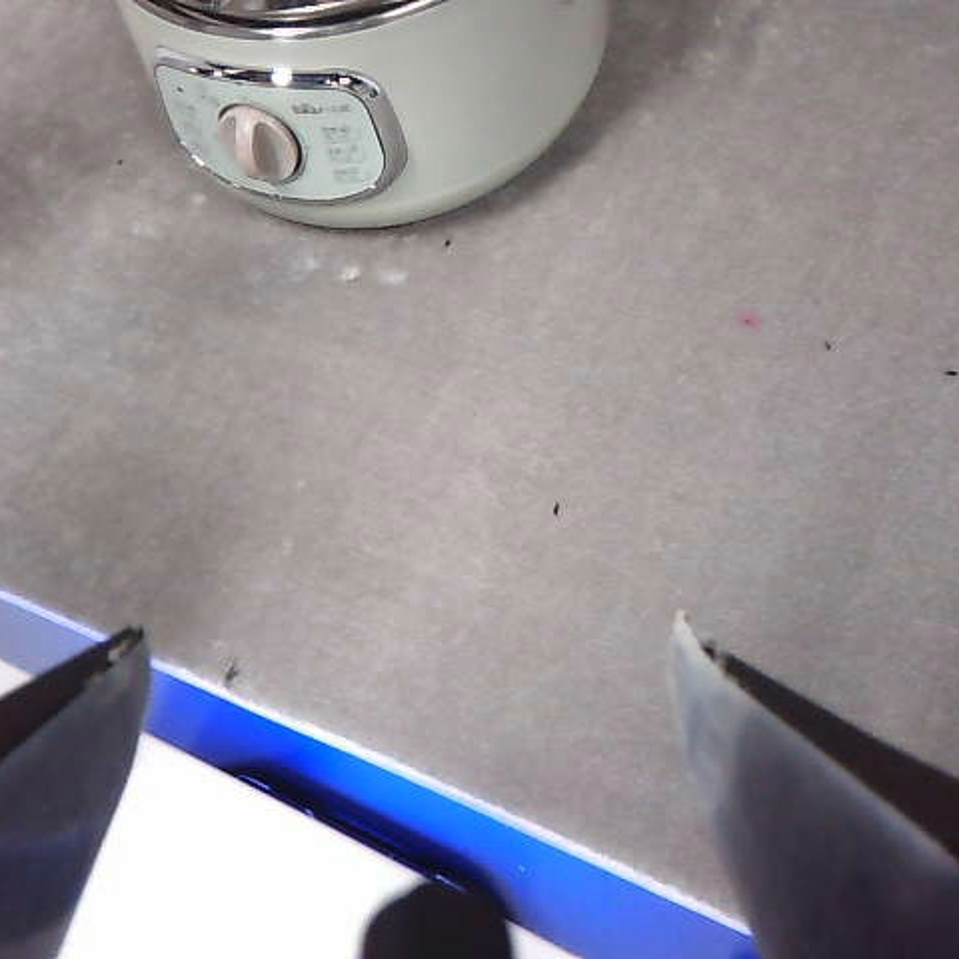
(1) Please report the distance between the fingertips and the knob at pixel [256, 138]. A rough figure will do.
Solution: 34 cm
